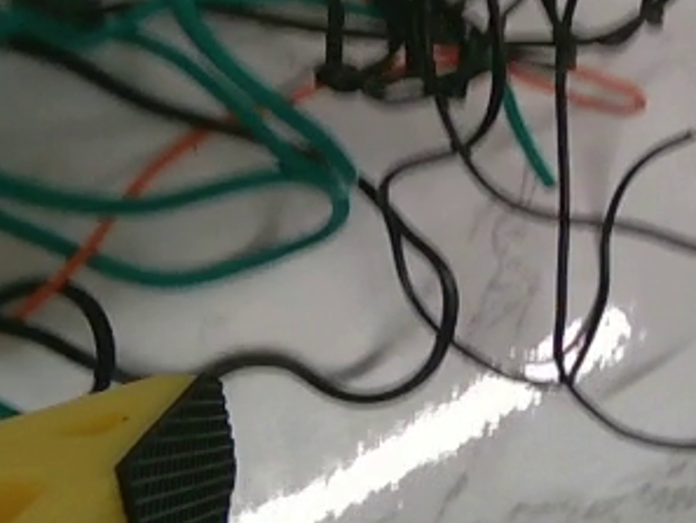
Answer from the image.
So how far away from us is the surface at (601, 488) in this picture, in centimeters? Digits only.
19.5
Estimate the distance from the camera to the surface at (3, 207). Answer in centimeters. Digits only.
15.6
Quick one: depth of the surface at (244, 207), in centimeters? Digits only.
16.7
How far from the camera would you say the surface at (258, 411) is, in centimeters? Digits only.
17.2
What is the distance between the camera and the surface at (490, 449), in centimeters? Digits only.
18.6
How far back from the lens is the surface at (493, 245), in centimeters? Digits only.
18.2
Find the depth of the surface at (404, 216). Answer in centimeters. Digits only.
17.6
